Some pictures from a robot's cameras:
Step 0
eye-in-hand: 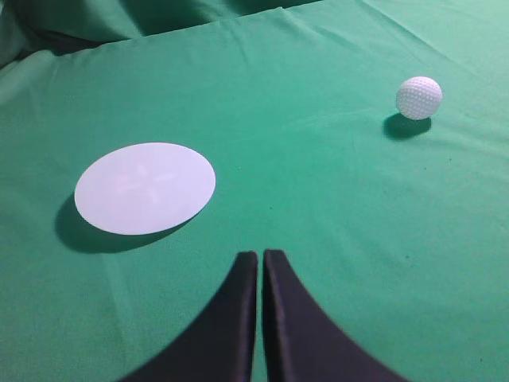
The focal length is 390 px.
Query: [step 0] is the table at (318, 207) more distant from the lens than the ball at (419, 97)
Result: no
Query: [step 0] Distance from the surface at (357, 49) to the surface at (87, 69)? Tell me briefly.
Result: Around 38.9 centimetres, point to point.
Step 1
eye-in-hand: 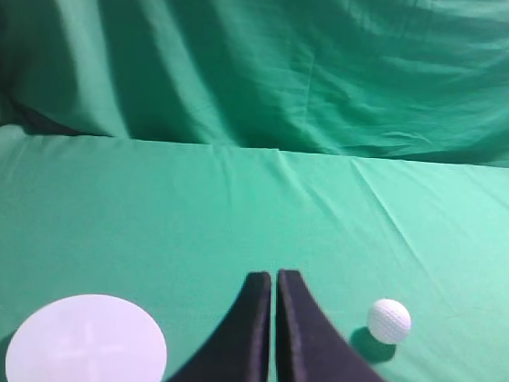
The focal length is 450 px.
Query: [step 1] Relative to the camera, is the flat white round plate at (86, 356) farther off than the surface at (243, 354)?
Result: yes
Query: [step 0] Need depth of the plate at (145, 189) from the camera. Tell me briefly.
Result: 34.0 centimetres.
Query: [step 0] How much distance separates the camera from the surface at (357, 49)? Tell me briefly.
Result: 52.2 centimetres.
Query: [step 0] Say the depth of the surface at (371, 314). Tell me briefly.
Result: 23.6 centimetres.
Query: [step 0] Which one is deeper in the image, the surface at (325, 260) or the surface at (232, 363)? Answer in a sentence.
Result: That's the surface at (325, 260).
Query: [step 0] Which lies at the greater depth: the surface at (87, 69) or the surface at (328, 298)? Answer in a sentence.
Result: The more distant is the surface at (87, 69).
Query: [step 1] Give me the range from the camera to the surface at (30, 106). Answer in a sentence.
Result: It's about 67.1 centimetres away.
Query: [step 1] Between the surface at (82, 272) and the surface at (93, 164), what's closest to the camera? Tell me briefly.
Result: Closer: the surface at (82, 272)
